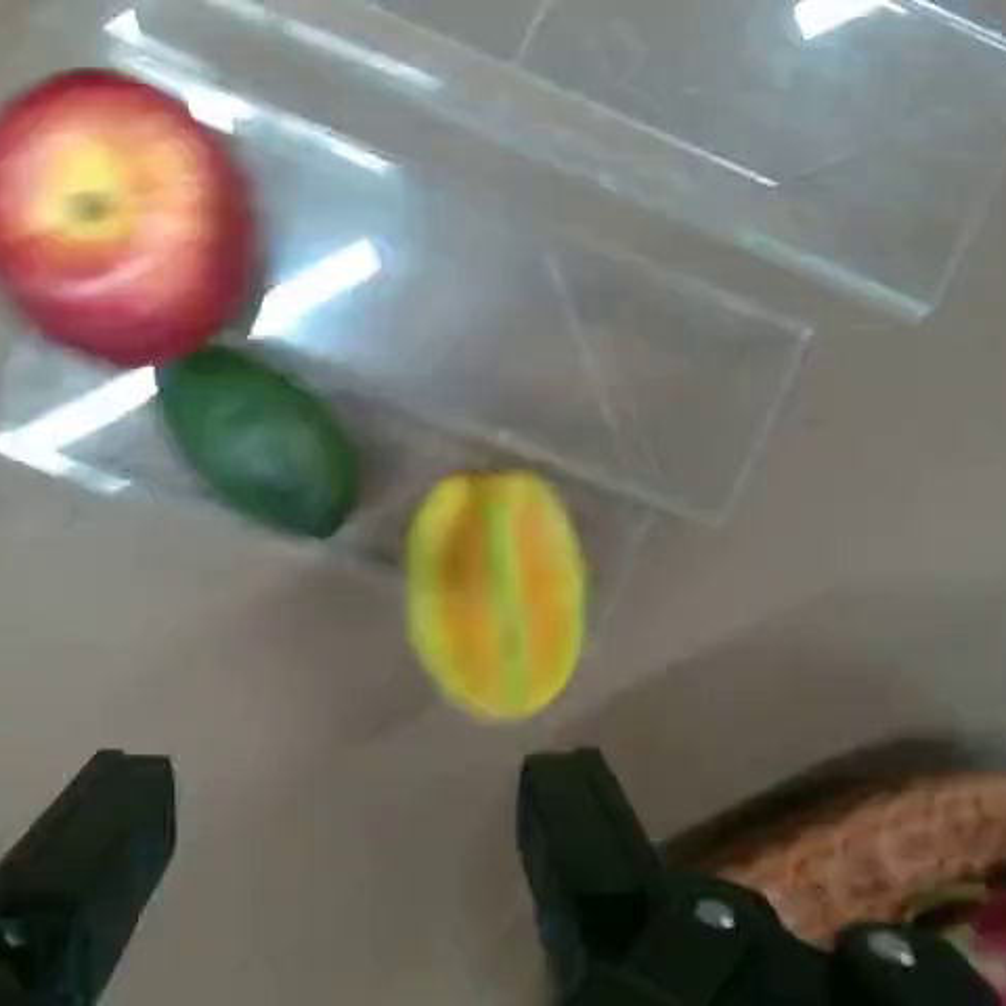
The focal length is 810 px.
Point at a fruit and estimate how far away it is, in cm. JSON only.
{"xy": [107, 200], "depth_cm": 20.5}
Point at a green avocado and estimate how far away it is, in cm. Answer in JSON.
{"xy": [265, 445], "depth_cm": 29.5}
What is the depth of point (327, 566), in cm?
39.4
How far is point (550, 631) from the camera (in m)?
0.32
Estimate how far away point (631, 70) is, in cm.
35.9
